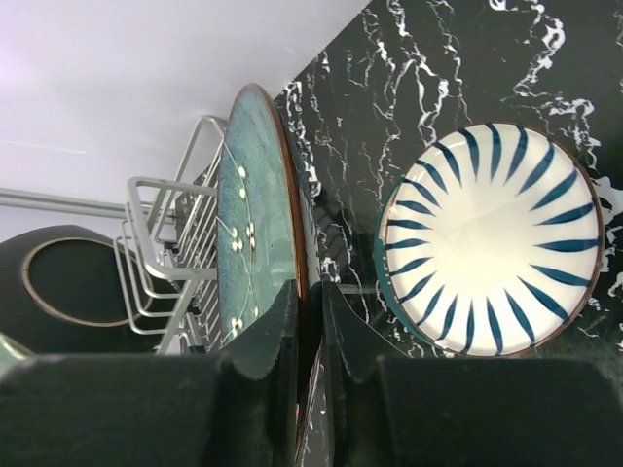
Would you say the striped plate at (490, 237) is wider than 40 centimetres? No.
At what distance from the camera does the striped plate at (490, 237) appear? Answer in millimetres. Approximately 325 millimetres.
